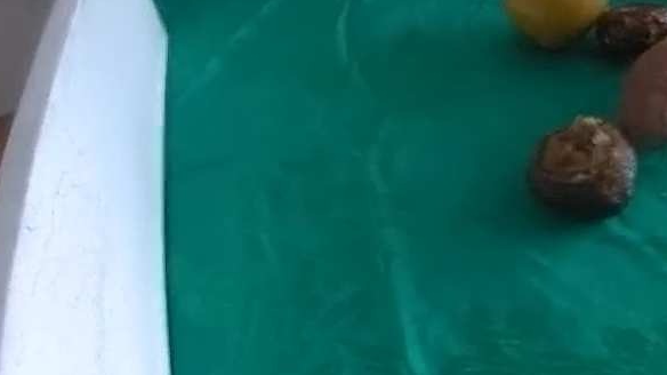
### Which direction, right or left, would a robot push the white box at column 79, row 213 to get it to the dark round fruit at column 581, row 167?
right

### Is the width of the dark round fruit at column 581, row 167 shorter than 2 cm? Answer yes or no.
no

